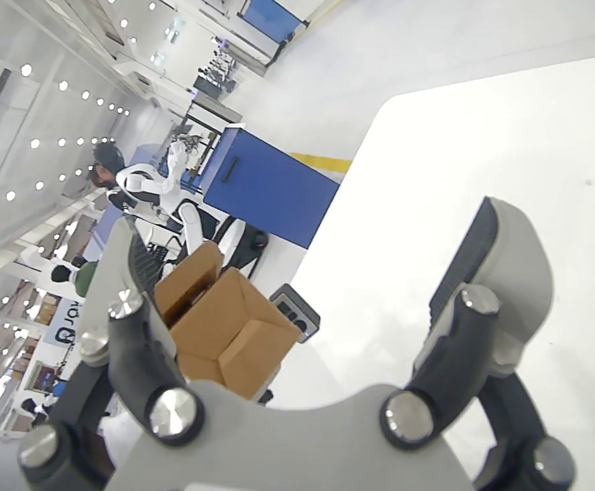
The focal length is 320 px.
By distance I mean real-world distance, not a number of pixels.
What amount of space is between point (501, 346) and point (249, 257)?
277.8 centimetres

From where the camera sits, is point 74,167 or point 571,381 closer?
point 571,381

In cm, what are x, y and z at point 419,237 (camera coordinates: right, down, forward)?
(21.0, -1.4, 54.3)

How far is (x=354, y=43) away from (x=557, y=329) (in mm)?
3327

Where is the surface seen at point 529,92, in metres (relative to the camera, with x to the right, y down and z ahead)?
(0.360, -0.232, 0.462)

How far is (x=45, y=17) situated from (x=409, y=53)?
5131mm

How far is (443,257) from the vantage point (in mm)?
492

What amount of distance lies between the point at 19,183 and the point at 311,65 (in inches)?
218.96

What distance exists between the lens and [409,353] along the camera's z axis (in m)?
0.485

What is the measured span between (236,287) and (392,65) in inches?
95.66

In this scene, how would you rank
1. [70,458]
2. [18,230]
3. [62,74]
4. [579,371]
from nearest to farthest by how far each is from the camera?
[70,458] → [579,371] → [62,74] → [18,230]

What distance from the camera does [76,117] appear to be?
218.59 inches

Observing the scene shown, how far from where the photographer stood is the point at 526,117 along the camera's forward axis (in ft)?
1.492

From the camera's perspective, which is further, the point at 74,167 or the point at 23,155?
the point at 74,167

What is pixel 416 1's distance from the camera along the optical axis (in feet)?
7.331

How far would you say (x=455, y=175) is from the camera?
52.5 cm

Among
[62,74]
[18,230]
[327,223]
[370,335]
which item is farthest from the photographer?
[18,230]

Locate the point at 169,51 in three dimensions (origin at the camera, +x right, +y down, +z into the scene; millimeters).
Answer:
(-2266, -3507, 5275)

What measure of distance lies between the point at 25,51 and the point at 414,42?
5.267 meters

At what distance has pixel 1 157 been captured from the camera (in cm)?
468.9

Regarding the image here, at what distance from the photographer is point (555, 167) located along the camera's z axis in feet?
1.304

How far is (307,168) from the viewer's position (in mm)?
1707
